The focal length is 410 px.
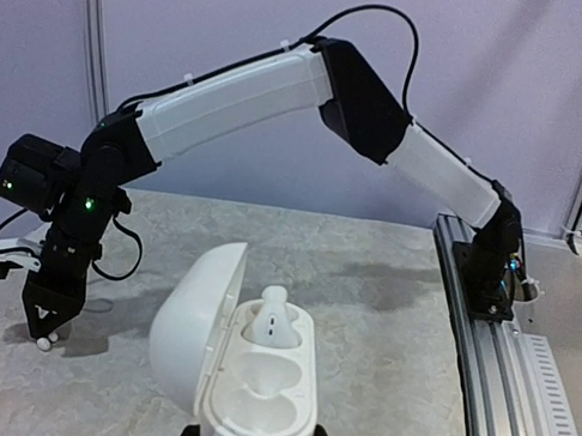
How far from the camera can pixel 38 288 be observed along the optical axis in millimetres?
352

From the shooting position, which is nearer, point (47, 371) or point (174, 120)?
point (174, 120)

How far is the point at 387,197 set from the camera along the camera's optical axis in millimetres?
777

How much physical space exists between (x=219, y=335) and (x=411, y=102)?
0.70 m

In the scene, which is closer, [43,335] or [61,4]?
[43,335]

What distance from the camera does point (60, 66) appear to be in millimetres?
669

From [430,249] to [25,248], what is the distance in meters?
0.60

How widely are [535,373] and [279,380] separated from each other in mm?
475

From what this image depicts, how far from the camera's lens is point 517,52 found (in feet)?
2.01

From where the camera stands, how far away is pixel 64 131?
2.355 ft

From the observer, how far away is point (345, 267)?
60.7 centimetres

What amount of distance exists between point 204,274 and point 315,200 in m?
0.72

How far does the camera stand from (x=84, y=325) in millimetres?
449

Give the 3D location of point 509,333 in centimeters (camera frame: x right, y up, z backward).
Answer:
(29.5, -15.0, -47.9)

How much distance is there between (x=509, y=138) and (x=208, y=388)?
2.504ft

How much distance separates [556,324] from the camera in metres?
0.50

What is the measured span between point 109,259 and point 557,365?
0.66 metres

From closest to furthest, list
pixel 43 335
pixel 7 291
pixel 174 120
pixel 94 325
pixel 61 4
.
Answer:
pixel 174 120 < pixel 43 335 < pixel 94 325 < pixel 7 291 < pixel 61 4

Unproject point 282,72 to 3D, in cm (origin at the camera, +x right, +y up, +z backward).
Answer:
(-0.6, 12.7, -34.2)

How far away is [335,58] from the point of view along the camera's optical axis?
337 millimetres

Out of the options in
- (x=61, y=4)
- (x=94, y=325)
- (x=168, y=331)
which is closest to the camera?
(x=168, y=331)

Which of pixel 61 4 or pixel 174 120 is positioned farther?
pixel 61 4

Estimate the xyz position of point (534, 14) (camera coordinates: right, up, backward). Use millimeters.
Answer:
(436, 357, -575)
